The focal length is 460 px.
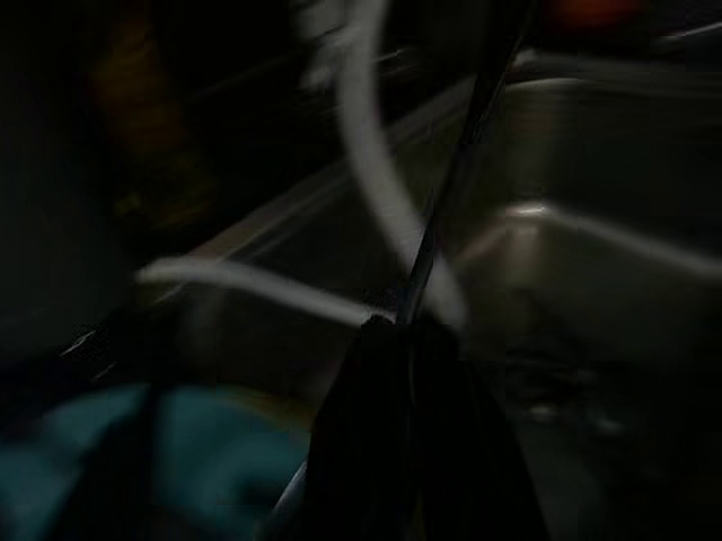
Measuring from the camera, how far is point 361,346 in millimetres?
90

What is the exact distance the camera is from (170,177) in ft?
1.114

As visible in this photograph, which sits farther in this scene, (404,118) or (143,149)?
(404,118)

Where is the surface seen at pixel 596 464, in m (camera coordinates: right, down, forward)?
(0.213, 0.182, 0.414)

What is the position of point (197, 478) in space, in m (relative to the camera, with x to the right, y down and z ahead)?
(-0.061, 0.079, 0.169)

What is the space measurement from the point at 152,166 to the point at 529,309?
1.422 ft

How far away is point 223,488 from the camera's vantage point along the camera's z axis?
0.547 ft

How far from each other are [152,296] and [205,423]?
0.160 m

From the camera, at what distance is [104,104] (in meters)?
0.288

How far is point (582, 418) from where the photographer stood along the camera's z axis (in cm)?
44.7

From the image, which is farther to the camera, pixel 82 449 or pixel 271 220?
pixel 271 220

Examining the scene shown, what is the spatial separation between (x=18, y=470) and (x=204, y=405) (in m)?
0.074

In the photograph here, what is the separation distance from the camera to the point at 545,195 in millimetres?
620

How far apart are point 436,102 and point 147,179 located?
0.990 feet

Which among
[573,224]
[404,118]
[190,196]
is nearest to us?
[190,196]

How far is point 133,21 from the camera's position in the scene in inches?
10.91

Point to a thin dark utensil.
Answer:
(451, 192)

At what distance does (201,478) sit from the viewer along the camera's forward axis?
0.554 ft
